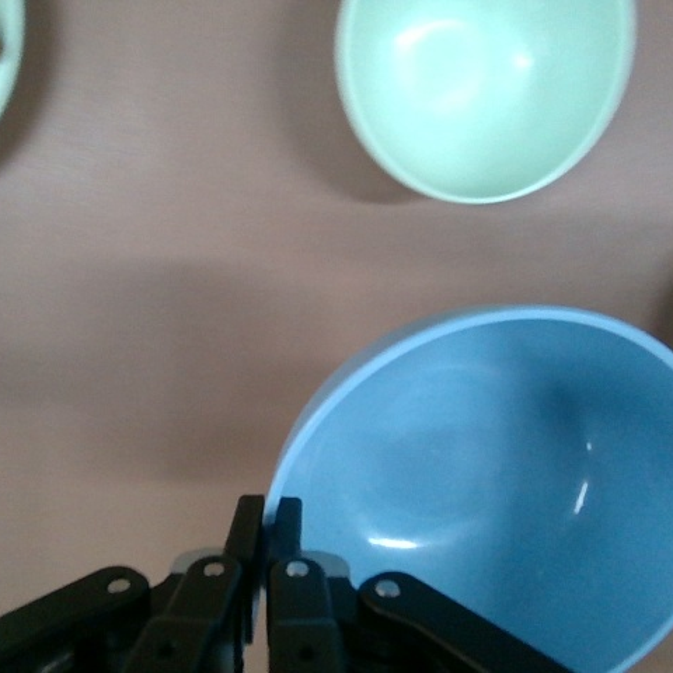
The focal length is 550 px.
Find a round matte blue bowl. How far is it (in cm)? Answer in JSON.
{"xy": [527, 459], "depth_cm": 19.1}
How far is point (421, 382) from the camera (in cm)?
18.3
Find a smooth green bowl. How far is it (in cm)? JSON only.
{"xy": [477, 101], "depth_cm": 29.2}
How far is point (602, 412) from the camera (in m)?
0.17
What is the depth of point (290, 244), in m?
0.32
